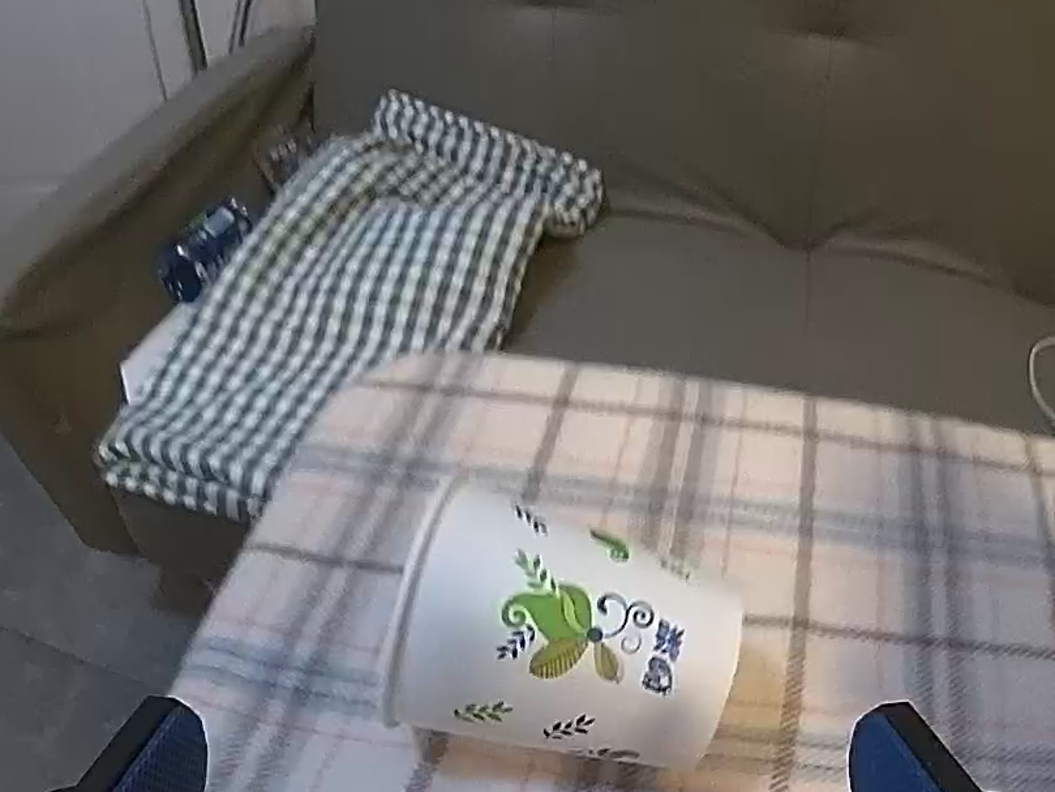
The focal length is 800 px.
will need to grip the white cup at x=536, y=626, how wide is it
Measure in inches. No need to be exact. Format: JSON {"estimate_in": 2}
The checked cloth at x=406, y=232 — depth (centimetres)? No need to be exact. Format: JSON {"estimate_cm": 69}
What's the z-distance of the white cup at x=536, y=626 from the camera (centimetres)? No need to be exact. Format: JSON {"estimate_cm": 18}
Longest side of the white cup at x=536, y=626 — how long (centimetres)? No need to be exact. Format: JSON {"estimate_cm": 8}
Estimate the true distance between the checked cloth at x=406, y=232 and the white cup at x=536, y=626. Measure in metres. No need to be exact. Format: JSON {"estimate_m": 0.58}
